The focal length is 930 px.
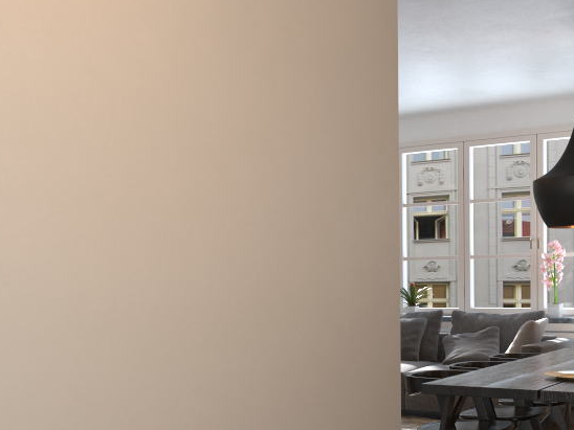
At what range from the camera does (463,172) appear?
29.8 feet

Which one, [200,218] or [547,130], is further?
[547,130]

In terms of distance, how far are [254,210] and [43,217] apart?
660 mm

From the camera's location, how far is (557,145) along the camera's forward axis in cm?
6250

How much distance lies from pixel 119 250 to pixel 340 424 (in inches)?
38.7

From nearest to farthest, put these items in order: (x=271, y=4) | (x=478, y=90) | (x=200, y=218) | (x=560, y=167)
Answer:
(x=200, y=218)
(x=271, y=4)
(x=560, y=167)
(x=478, y=90)

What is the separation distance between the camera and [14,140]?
1516 mm

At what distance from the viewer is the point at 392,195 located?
9.09ft

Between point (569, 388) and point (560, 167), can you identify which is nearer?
point (569, 388)

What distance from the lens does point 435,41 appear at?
6.55m

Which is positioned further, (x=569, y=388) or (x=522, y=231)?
(x=522, y=231)

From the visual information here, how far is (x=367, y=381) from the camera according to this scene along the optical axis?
8.48 ft

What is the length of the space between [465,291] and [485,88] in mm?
1968

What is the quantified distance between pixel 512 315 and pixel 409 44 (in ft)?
9.17

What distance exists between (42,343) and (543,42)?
5.75m

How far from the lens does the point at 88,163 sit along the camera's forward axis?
1.66m

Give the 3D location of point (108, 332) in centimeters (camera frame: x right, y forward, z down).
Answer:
(-33, 168, 22)

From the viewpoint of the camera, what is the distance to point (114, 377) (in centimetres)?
169

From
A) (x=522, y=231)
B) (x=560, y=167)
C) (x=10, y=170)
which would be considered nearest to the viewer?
(x=10, y=170)

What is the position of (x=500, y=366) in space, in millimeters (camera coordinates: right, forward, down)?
(1178, 5168, 843)

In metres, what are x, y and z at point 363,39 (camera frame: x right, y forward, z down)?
(0.21, 2.65, -0.48)

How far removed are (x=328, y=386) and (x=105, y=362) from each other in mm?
863

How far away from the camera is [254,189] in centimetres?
213
